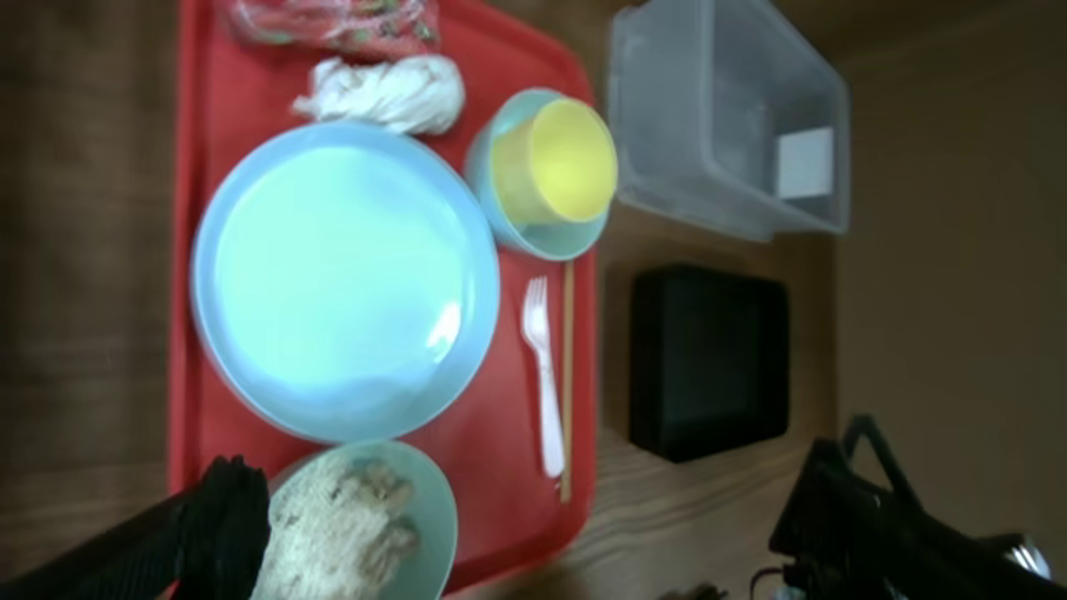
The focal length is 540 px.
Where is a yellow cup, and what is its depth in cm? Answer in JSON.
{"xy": [554, 155], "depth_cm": 32.6}
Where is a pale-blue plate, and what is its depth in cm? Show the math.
Location: (345, 274)
Endpoints: (336, 124), (354, 441)
Span in pixels = √((354 − 336)² + (441 − 124)²) = 318 px
Physical span ≈ 17.9 cm
Distance = focal length × physical span / span in pixels = 540 × 17.9 / 318 = 30.4 cm
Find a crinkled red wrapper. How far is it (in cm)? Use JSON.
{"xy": [375, 30], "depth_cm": 32.9}
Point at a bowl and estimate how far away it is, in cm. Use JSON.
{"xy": [554, 240], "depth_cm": 38.5}
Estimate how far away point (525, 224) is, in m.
0.36
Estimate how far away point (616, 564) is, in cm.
48.7
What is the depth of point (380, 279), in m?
0.34
